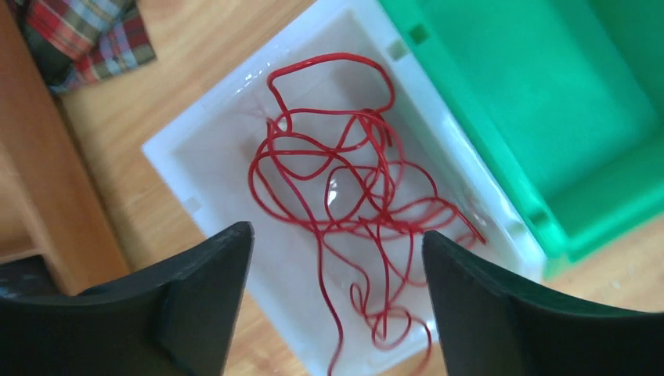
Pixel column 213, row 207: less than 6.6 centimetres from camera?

no

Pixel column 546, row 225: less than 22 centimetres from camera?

yes

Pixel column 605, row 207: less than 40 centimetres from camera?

yes

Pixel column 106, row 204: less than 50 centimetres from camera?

yes

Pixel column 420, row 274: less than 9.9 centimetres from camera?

no

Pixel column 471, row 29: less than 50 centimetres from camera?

yes

